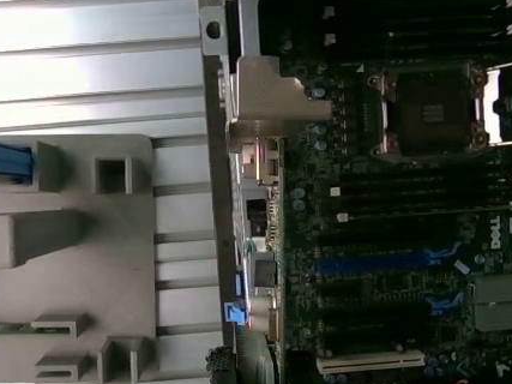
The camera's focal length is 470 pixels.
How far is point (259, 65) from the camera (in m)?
0.128
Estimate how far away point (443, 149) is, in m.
0.376
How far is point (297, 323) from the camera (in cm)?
38.8
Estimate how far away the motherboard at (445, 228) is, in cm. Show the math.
Physical size ≈ 29.1 cm
Opposite edges: (445, 16), (445, 377)
Size in the image = 377 − 16 = 361 px
Distance = focal length × physical size / size in the image = 470 × 29.1 / 361 = 37.9 cm
